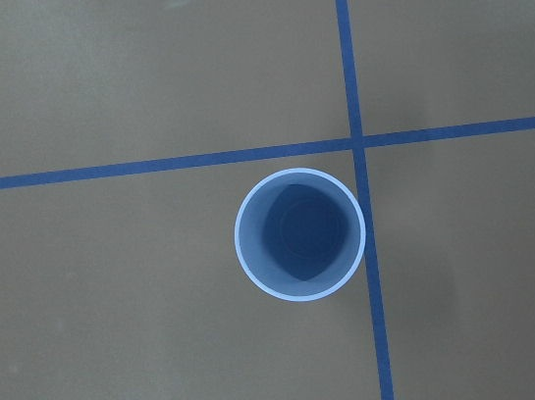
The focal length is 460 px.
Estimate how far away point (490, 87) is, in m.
0.384
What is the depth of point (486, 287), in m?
0.369
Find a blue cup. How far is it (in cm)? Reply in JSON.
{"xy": [299, 221], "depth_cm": 37.8}
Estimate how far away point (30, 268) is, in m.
0.387
